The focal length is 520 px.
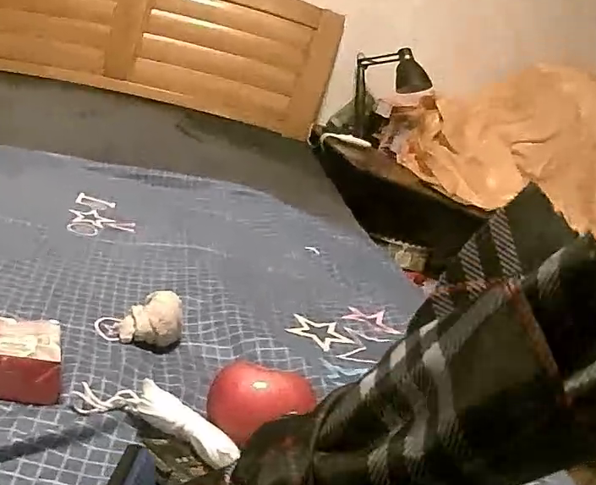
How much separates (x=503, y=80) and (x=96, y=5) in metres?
1.583

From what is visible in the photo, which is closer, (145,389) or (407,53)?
(145,389)

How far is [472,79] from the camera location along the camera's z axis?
6.594 feet

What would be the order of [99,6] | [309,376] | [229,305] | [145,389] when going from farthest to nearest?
1. [99,6]
2. [229,305]
3. [309,376]
4. [145,389]

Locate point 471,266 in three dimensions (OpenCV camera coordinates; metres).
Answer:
(0.028, 0.003, 0.082)

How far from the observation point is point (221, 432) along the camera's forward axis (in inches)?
12.33

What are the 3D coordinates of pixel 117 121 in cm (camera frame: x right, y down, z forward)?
(-47.6, -33.8, 131.4)

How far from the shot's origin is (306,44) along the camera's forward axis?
5.976ft

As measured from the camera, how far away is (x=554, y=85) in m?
1.732

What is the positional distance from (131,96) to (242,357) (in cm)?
150.2

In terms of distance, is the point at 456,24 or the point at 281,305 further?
the point at 456,24

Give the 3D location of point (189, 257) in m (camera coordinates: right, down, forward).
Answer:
(-0.134, 0.017, 0.635)

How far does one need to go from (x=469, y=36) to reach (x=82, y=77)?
149.5 cm

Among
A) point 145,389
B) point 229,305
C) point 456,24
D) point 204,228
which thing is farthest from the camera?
point 456,24

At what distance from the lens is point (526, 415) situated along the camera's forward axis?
0.208 feet

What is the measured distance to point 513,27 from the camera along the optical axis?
6.389ft

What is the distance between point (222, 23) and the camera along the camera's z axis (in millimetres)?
1738

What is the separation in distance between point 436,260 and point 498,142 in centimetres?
51.8

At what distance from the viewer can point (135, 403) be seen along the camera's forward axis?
327 millimetres

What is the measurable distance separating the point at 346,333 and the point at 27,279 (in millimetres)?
345

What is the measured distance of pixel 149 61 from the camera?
1716mm

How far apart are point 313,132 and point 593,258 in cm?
182.5

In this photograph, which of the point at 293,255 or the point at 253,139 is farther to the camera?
the point at 253,139
